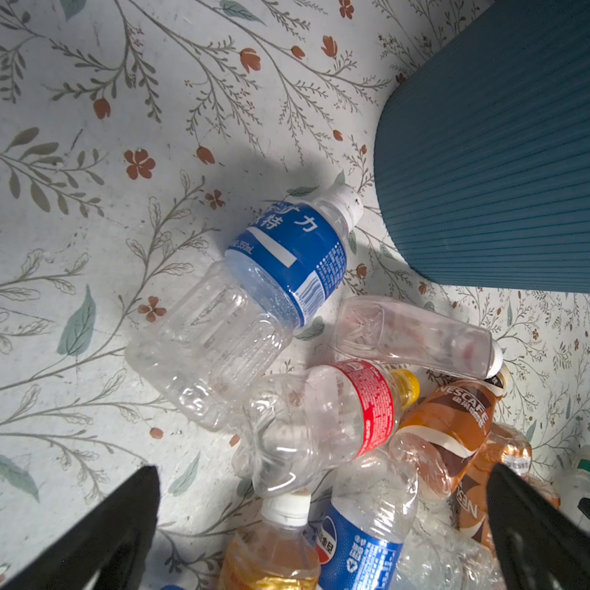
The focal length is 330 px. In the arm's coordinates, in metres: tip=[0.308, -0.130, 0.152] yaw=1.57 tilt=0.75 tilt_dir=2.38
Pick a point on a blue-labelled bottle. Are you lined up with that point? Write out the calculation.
Blue-labelled bottle: at (283, 256)
Where the gripper would land if lowered straight down: (199, 391)
Error right in the picture ≈ 0.028 m
Error up in the picture ≈ 0.074 m
Picture right, in the arm's axes = (cos(yaw), sin(yaw)) = (cos(1.57), sin(1.57)) = (0.001, 1.000)
Picture up, in the arm's axes = (-sin(yaw), cos(yaw)) = (-1.000, 0.001)
Move = error right × picture right + error up × picture up = 0.028 × (0.001, 1.000) + 0.074 × (-1.000, 0.001) = (-0.074, 0.028) m
Target = tip + move = (0.308, -0.130) + (-0.074, 0.028) = (0.234, -0.102) m
Length of the move = √((-0.074)² + 0.028²) = 0.079 m
Lined up (within 0.02 m)? 0.079 ≥ 0.02, so no
